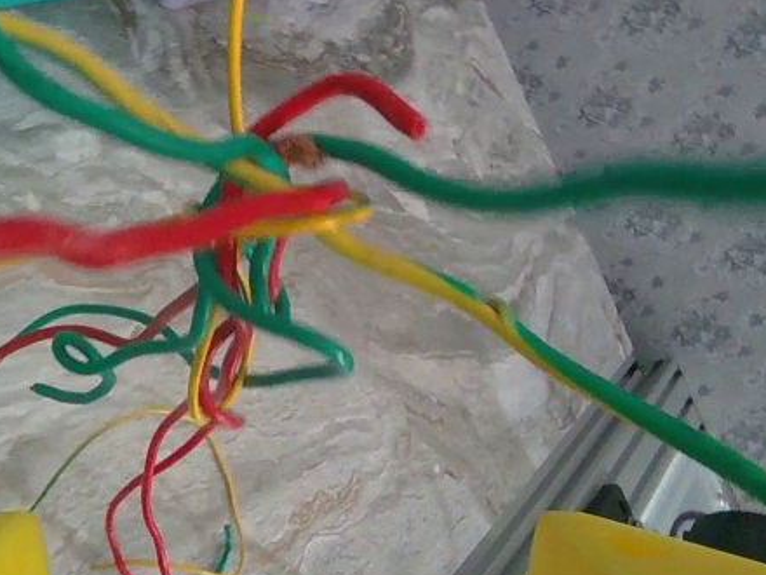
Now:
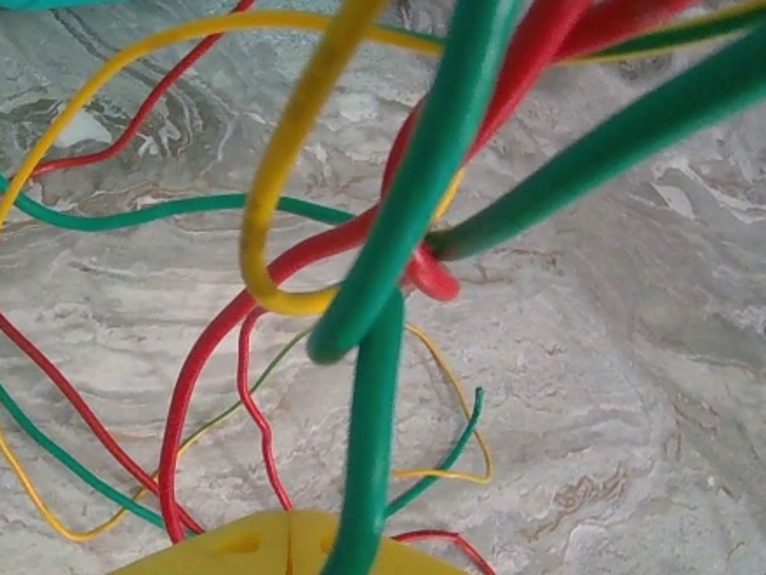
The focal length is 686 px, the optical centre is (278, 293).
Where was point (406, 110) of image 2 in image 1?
[133, 146]
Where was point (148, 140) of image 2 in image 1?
out of view
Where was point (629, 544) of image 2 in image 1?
[361, 544]
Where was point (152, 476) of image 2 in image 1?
out of view
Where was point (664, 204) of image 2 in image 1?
[401, 210]
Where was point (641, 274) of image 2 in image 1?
[377, 283]
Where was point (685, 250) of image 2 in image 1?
[419, 252]
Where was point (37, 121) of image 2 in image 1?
out of view
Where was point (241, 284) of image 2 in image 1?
out of view
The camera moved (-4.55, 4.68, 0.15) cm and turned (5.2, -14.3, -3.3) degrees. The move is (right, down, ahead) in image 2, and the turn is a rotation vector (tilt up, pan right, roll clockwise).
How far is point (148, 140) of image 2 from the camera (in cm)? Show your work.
Match in image 1: out of view, so can't triangulate
Estimated depth ≈ 26.3 cm
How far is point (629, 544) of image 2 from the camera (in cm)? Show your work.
Match in image 1: (361, 544)
Lens distortion: small
Without the rotation = (361, 544) rotated by (-5.2, 14.3, 3.3) degrees = (533, 646)
Shift in y = 646 − 544 = 102 px
Pixels from centre = 646 − 293 = 353 px
Depth = (focal length × move down − pixels from centre × move ahead) ÷ shift = (686 × 4.68 − 353 × 0.15) ÷ 102 = (3210.48 − 52.95) ÷ 102 = 3157.53 ÷ 102 = 31.0 cm
